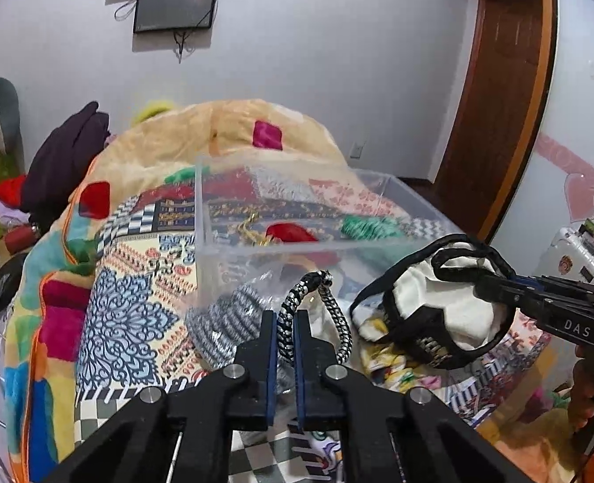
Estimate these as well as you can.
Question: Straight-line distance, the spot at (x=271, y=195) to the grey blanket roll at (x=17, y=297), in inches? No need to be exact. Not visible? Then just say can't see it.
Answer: can't see it

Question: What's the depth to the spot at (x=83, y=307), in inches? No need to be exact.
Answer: 12 inches

